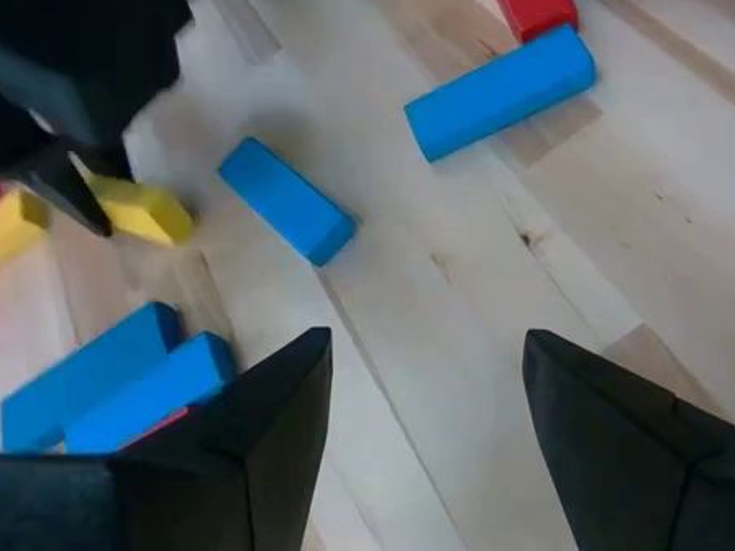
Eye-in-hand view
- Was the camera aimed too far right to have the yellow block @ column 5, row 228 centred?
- yes
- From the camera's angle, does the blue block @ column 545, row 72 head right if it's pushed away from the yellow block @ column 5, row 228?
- yes
